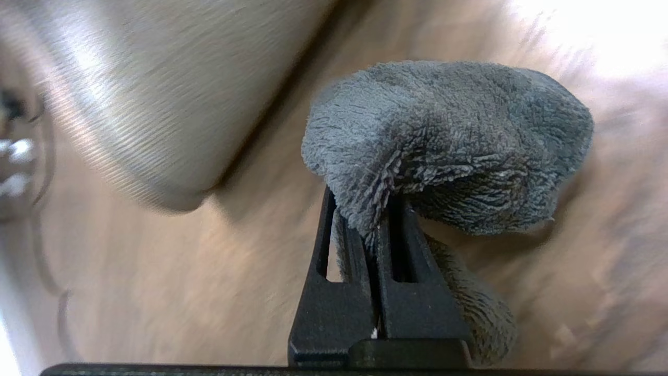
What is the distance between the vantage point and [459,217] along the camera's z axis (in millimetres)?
142

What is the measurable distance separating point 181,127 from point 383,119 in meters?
0.17

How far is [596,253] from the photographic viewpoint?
17.6cm

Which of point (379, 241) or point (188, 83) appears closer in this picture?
point (379, 241)

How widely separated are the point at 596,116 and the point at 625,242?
0.07 m

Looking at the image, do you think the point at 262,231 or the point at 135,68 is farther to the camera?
the point at 262,231

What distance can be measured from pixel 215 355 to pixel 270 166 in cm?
25.6

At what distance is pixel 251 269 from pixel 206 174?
0.414ft

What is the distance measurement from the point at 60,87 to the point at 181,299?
1.023 feet

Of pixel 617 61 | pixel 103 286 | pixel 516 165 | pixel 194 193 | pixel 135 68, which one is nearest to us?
pixel 516 165

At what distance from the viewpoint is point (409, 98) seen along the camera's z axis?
0.12m

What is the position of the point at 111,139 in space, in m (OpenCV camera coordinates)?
(-0.155, -0.034, 0.228)

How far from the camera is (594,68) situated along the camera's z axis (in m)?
0.17

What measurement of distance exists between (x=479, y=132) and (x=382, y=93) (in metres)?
0.04

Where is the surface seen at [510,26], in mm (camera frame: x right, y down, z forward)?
(97, -92, 189)

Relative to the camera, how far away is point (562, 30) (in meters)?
0.17

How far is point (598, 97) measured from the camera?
169 mm

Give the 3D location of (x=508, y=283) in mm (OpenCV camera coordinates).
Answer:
(102, 56, 202)

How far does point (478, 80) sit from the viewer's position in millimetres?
135

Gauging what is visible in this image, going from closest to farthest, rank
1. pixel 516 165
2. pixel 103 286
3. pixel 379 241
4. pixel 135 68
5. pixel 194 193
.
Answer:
1. pixel 379 241
2. pixel 516 165
3. pixel 135 68
4. pixel 194 193
5. pixel 103 286

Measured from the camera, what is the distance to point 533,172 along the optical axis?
0.14 m

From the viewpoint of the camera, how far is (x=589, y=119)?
0.14 metres
